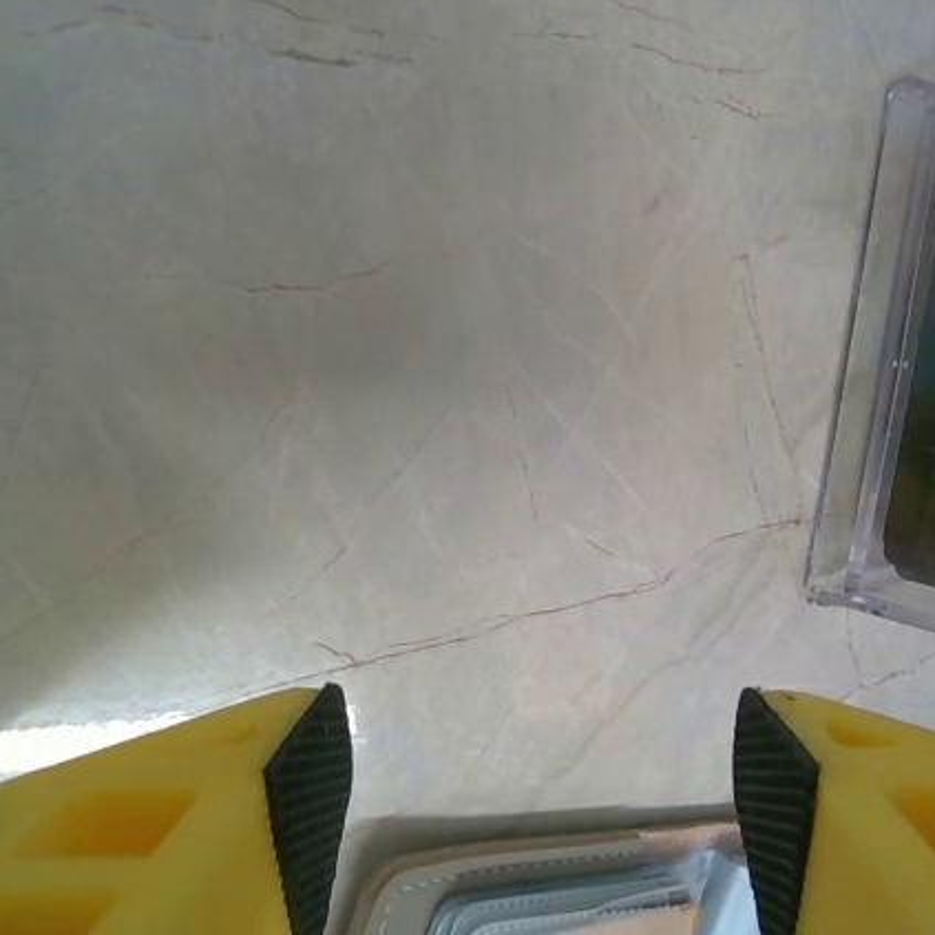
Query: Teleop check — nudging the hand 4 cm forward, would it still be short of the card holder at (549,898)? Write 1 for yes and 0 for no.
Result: 0
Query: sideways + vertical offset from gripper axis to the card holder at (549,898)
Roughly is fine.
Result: Right: 0 cm / down: 6 cm.
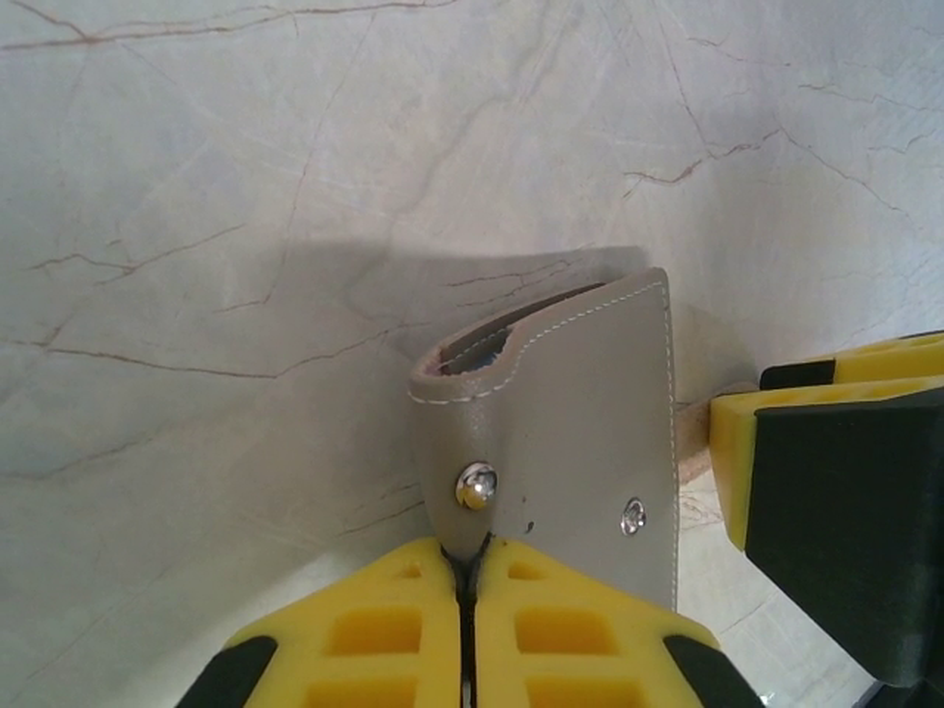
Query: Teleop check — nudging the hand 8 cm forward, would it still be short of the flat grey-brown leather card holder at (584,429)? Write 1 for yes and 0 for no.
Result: 0
